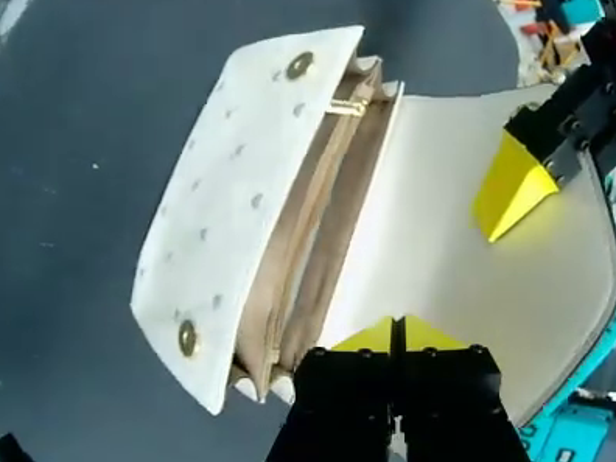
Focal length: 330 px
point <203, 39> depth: 24.6 cm
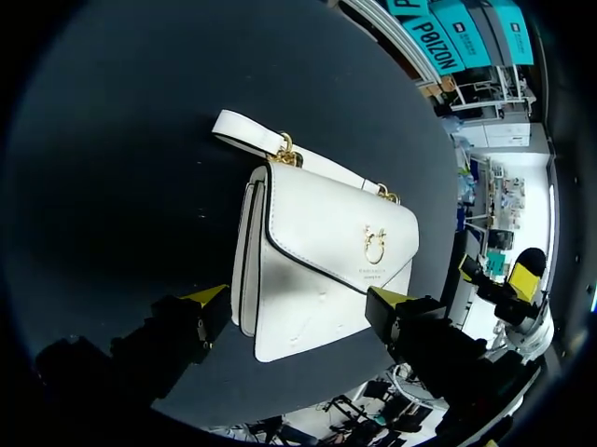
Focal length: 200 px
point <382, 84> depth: 25.8 cm
